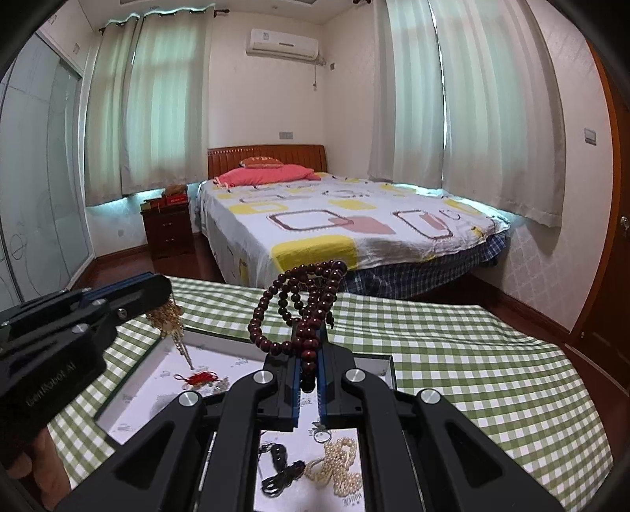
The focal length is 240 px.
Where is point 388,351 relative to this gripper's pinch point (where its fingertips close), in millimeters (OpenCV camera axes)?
(116, 80, 189)

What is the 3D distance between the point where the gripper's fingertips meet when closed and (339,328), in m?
0.27

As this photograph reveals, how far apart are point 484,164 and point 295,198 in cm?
115.8

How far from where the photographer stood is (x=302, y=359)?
3.55 inches

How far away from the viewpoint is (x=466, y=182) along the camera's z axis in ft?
4.00

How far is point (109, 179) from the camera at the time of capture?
1573 millimetres

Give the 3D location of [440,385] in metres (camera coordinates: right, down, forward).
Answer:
(0.179, 0.154, 0.260)

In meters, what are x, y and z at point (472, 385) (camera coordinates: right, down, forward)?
(0.231, 0.160, 0.248)

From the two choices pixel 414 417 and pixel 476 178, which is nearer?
pixel 414 417

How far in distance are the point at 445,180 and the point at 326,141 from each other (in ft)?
5.49

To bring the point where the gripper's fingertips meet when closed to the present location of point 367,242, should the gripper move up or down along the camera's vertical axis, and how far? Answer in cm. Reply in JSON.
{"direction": "up", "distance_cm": 10.9}

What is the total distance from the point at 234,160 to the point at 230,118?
492mm

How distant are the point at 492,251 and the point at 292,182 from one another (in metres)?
1.67

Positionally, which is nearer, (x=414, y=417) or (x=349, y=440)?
(x=414, y=417)

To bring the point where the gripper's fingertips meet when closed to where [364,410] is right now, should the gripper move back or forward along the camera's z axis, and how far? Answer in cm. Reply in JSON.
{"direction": "back", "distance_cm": 6.6}

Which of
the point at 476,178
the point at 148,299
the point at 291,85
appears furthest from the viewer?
the point at 291,85

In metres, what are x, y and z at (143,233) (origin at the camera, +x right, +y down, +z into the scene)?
(-1.673, -0.377, 2.052)

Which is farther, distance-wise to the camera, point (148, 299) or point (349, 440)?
point (349, 440)

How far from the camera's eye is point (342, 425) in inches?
2.56

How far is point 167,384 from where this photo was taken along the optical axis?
26.2 cm

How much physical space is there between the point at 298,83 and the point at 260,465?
311.8 cm

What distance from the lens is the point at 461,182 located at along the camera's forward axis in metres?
1.26

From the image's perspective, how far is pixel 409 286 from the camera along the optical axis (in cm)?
76.6

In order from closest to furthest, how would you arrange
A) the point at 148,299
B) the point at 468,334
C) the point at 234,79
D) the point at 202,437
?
the point at 202,437
the point at 148,299
the point at 468,334
the point at 234,79

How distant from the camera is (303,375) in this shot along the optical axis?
88 millimetres

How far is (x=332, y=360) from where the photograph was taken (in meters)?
0.09

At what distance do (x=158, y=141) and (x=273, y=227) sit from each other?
204.5 centimetres
